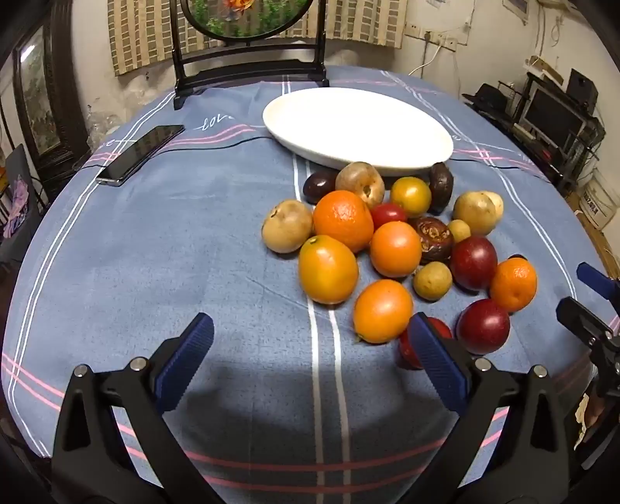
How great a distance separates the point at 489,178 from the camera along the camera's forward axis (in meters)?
0.262

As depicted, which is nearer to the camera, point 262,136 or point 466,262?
point 466,262

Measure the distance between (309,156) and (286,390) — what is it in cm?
20.2

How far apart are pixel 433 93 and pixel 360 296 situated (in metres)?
0.642

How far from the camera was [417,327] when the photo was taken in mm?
98

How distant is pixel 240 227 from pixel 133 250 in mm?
105

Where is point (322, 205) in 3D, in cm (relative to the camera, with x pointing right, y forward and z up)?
(0.8, 15.8, 2.7)

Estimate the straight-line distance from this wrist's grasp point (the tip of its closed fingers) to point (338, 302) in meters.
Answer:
0.021

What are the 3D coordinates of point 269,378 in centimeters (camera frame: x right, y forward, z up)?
(-2.3, 11.9, -7.6)

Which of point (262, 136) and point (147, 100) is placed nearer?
point (262, 136)

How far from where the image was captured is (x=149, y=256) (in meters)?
0.168

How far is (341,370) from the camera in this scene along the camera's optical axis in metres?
0.124

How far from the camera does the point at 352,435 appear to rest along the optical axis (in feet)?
0.315

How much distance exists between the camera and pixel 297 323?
14.2cm

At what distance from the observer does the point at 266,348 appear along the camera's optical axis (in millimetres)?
132

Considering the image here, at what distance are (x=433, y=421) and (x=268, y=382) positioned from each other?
101mm

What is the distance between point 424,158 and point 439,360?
25.6 cm

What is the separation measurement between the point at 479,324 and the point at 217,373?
0.162 meters

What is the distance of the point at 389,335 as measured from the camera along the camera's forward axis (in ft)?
0.403

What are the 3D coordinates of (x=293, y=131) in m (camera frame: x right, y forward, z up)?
(-0.022, 0.284, 0.149)

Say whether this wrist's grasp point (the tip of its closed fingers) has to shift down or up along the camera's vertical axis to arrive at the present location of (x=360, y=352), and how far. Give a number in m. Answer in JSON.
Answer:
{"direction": "down", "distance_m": 0.029}

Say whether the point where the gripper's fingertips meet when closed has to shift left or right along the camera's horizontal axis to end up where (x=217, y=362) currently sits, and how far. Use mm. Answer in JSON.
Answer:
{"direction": "left", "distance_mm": 55}

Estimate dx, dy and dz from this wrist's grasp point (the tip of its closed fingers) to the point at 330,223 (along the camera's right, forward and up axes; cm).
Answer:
(1.4, 2.1, 5.0)

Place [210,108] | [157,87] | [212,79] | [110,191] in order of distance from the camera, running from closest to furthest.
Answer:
1. [110,191]
2. [210,108]
3. [212,79]
4. [157,87]

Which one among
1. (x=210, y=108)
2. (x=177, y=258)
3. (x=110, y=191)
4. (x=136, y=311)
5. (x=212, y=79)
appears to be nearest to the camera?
(x=136, y=311)

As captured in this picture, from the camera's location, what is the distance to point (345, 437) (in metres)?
0.095
